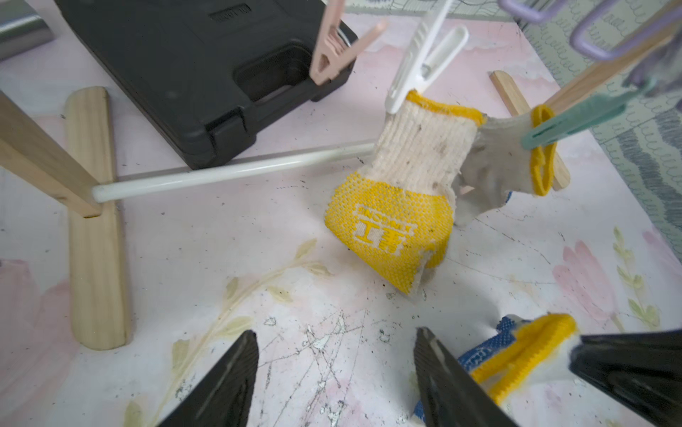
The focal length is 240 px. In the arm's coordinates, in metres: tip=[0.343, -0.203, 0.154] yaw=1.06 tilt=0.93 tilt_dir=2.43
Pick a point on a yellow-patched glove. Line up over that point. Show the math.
Yellow-patched glove: at (389, 214)
Where the gripper would land: (295, 333)
Gap right in the image ≈ 0.064 m
Gap up in the image ≈ 0.086 m
Image right, in the arm's axes = (cos(yaw), sin(yaw)) = (cos(1.06), sin(1.06)) = (0.489, 0.872)
Image up, in the arm's axes = (-sin(yaw), cos(yaw)) = (-0.872, 0.489)
Move = gap right × image right + gap up × image up = 0.064 × (0.489, 0.872) + 0.086 × (-0.872, 0.489) = (-0.044, 0.098) m
New position = tip + move = (0.343, -0.203) + (-0.044, 0.098) = (0.299, -0.105) m
Length of the move = √((-0.044)² + 0.098²) = 0.107 m
Lined up already (within 0.02 m)? 0.107 ≥ 0.02, so no
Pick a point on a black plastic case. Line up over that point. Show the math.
Black plastic case: at (209, 63)
Where the gripper would land: (295, 333)
Gap right in the image ≈ -0.100 m
Gap up in the image ≈ 0.205 m
Image right, in the arm's axes = (cos(yaw), sin(yaw)) = (cos(1.06), sin(1.06)) = (0.489, 0.872)
Image up, in the arm's axes = (-sin(yaw), cos(yaw)) = (-0.872, 0.489)
Move = gap right × image right + gap up × image up = -0.100 × (0.489, 0.872) + 0.205 × (-0.872, 0.489) = (-0.228, 0.013) m
New position = tip + move = (0.343, -0.203) + (-0.228, 0.013) = (0.115, -0.190) m
Length of the move = √((-0.228)² + 0.013²) = 0.228 m
Lined up already (within 0.02 m)? 0.228 ≥ 0.02, so no
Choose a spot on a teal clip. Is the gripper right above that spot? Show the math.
Teal clip: at (602, 107)
Where the gripper would land: (295, 333)
Gap right in the image ≈ 0.174 m
Gap up in the image ≈ 0.129 m
Image right, in the arm's axes = (cos(yaw), sin(yaw)) = (cos(1.06), sin(1.06)) = (0.489, 0.872)
Image up, in the arm's axes = (-sin(yaw), cos(yaw)) = (-0.872, 0.489)
Move = gap right × image right + gap up × image up = 0.174 × (0.489, 0.872) + 0.129 × (-0.872, 0.489) = (-0.027, 0.215) m
New position = tip + move = (0.343, -0.203) + (-0.027, 0.215) = (0.316, 0.012) m
Length of the move = √((-0.027)² + 0.215²) = 0.217 m
Lined up (within 0.02 m)? 0.217 ≥ 0.02, so no
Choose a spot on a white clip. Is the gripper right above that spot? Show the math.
White clip: at (420, 70)
Where the gripper would land: (295, 333)
Gap right in the image ≈ 0.051 m
Gap up in the image ≈ 0.144 m
Image right, in the arm's axes = (cos(yaw), sin(yaw)) = (cos(1.06), sin(1.06)) = (0.489, 0.872)
Image up, in the arm's axes = (-sin(yaw), cos(yaw)) = (-0.872, 0.489)
Move = gap right × image right + gap up × image up = 0.051 × (0.489, 0.872) + 0.144 × (-0.872, 0.489) = (-0.101, 0.115) m
New position = tip + move = (0.343, -0.203) + (-0.101, 0.115) = (0.242, -0.088) m
Length of the move = √((-0.101)² + 0.115²) = 0.153 m
Lined up (within 0.02 m)? 0.153 ≥ 0.02, so no
